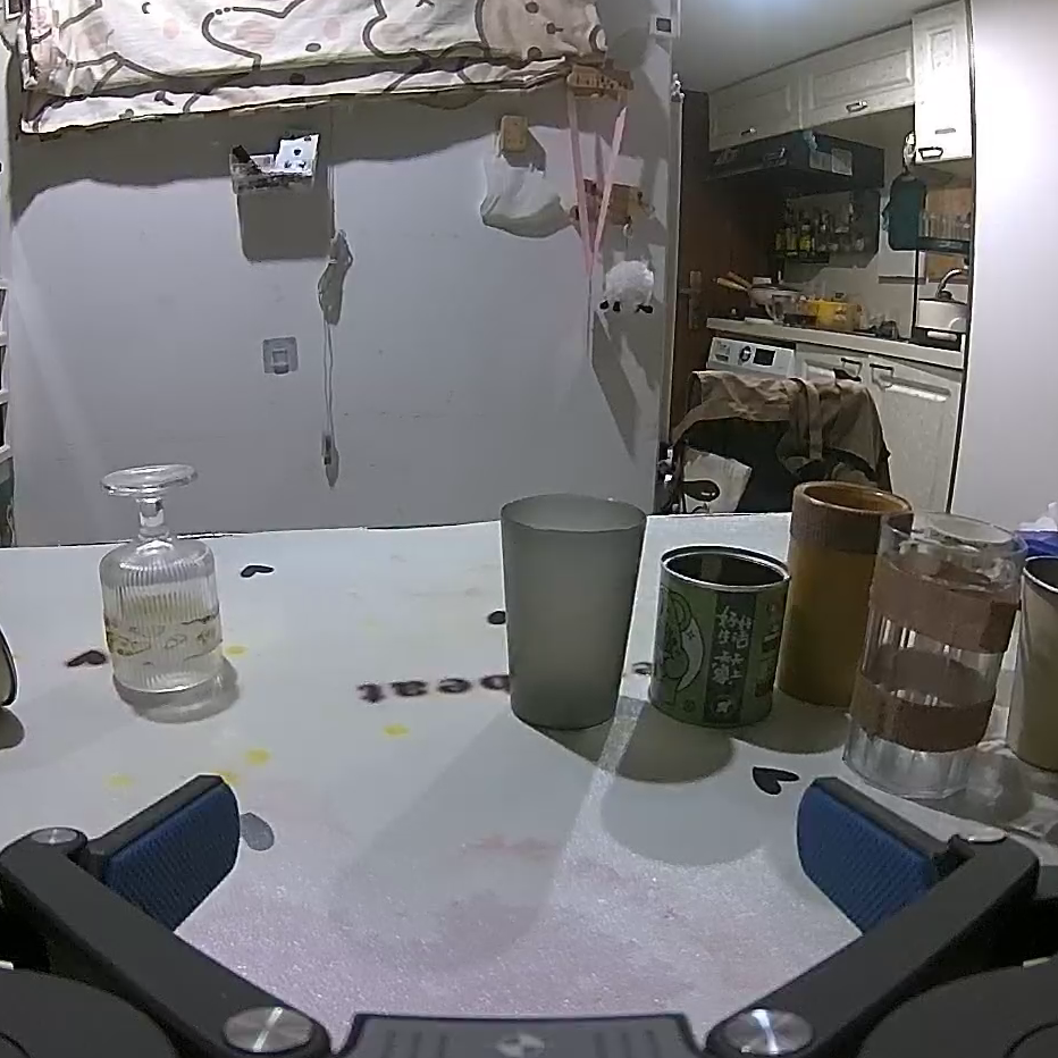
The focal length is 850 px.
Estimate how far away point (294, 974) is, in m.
0.271
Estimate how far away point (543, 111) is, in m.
1.239
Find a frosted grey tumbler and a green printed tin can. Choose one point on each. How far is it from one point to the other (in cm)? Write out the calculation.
Frosted grey tumbler: at (567, 550), depth ≈ 41.0 cm
Green printed tin can: at (719, 596), depth ≈ 43.0 cm
Difference across the image ≈ 8.3 cm
Depth difference = 43.0 - 41.0 = 2.0 cm
Total distance = sqrt(difference across the image^2 + depth difference^2) = sqrt(8.3^2 + 2.0^2) = 8.5 cm
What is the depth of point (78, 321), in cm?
118.7
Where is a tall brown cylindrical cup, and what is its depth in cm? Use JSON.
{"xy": [838, 519], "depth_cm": 44.3}
